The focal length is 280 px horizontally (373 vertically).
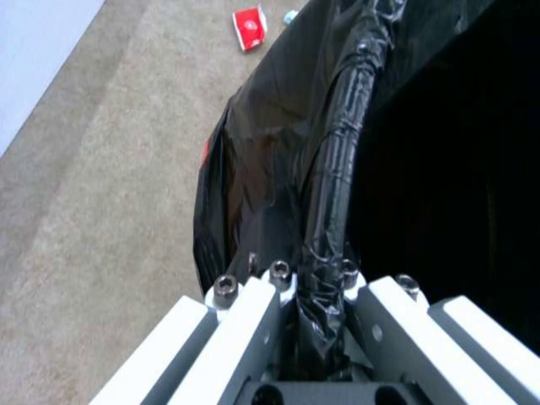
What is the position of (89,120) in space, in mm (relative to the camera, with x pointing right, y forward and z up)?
(-419, 632, 141)

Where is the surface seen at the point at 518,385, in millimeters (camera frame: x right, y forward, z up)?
(50, 55, -28)

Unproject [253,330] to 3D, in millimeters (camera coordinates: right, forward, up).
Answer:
(-4, 68, -24)

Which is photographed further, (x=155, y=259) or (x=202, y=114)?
(x=202, y=114)

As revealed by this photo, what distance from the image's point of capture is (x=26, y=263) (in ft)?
1.545

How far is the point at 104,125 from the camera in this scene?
0.638 m

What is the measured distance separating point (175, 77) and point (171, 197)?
1.024 feet

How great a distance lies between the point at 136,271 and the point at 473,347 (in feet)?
1.773

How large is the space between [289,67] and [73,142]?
0.651 metres

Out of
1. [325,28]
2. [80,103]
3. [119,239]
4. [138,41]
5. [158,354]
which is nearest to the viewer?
[158,354]

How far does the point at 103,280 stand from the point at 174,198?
17.9 centimetres

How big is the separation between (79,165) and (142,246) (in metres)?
0.201

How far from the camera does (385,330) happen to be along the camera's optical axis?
73mm

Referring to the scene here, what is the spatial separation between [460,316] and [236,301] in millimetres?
59

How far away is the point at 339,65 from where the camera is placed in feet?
0.308

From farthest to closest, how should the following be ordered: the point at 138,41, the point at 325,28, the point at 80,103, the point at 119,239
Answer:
the point at 138,41 > the point at 80,103 > the point at 119,239 > the point at 325,28

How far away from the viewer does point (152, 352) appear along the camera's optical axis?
0.063 meters

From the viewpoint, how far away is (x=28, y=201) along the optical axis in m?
0.518

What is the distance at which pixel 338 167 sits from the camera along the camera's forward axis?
3.33 inches

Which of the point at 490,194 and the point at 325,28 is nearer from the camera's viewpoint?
the point at 325,28

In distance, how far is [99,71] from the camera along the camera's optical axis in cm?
70.9

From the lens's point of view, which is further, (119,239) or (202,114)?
(202,114)

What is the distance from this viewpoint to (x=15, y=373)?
403 mm
